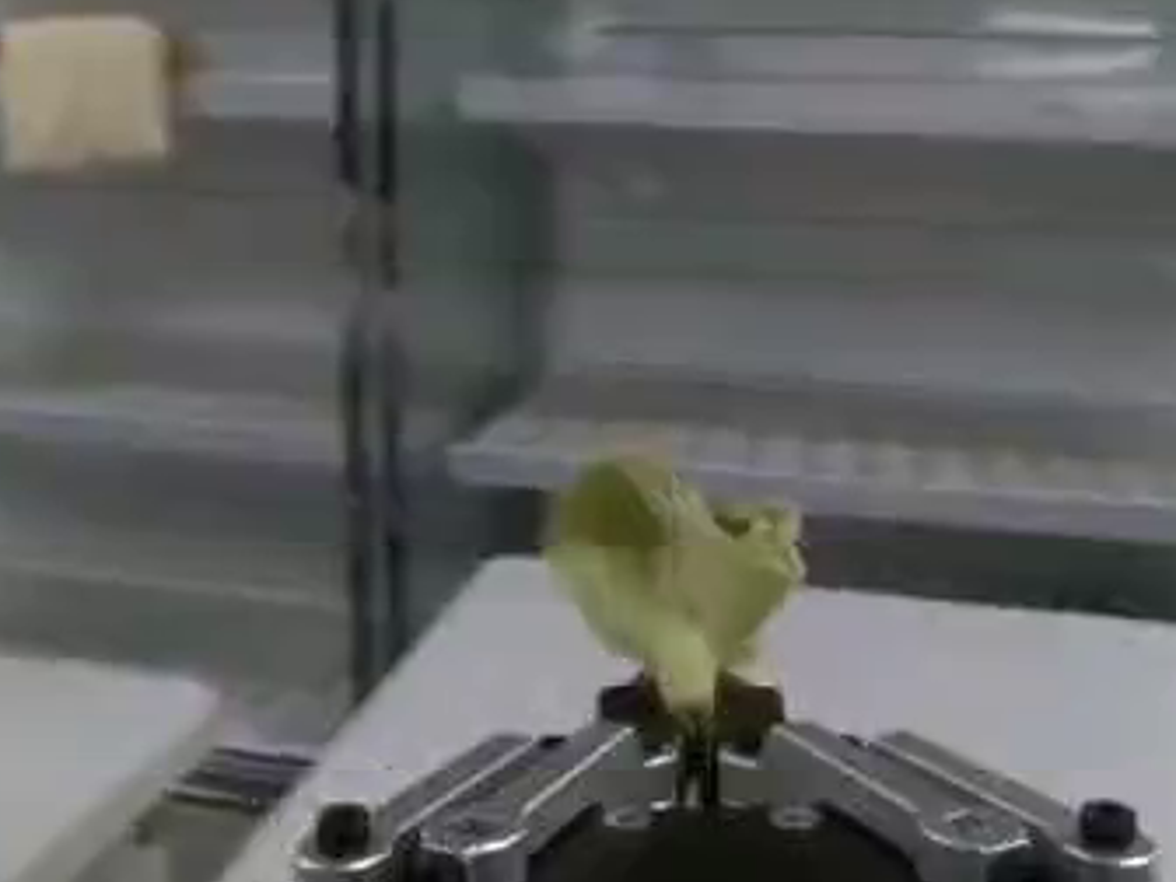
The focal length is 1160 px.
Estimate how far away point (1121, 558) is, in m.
1.395
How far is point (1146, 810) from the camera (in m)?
0.480
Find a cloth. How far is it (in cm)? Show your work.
Position in the image: (82, 68)
Opposite edges: (84, 19), (84, 166)
Apparent span = 166 - 19 = 147 px
Physical span: about 14.8 cm
Depth = focal length * physical span / apparent span = 1160 * 14.8 / 147 = 116.8 cm
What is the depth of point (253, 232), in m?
1.561
